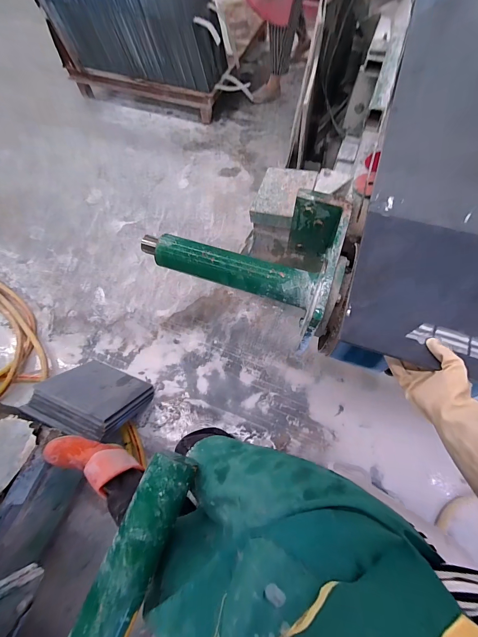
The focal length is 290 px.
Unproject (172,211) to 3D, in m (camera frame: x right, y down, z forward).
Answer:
(-0.371, -0.598, 1.611)

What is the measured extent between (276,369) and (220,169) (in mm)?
1237

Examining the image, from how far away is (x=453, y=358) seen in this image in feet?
1.473

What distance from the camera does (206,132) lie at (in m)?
1.867

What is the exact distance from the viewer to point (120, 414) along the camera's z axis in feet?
3.378

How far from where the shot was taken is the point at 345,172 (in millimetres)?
1151

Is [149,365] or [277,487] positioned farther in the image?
[149,365]

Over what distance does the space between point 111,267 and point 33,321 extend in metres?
0.428

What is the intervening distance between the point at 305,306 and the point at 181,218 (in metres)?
1.150

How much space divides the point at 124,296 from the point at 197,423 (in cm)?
70.9

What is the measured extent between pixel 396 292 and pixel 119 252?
1369 millimetres

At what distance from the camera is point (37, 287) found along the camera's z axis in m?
1.409

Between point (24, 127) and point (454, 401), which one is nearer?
point (454, 401)

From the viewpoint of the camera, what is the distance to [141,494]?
49.7cm

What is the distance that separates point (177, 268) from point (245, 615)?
64.3 centimetres

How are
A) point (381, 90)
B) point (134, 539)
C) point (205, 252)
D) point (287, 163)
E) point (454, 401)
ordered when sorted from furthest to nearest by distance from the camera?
point (287, 163) > point (381, 90) > point (205, 252) > point (134, 539) > point (454, 401)

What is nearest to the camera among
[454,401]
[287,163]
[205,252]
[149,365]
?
[454,401]

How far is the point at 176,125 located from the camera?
5.989ft

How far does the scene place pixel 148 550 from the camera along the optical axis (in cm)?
46.2

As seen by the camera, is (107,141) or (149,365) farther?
(107,141)

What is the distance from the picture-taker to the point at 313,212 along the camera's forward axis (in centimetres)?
71.4

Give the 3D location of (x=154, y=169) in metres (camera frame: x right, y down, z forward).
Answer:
(-0.502, -0.887, 1.713)

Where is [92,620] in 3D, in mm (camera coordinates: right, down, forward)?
(-219, 450, 429)
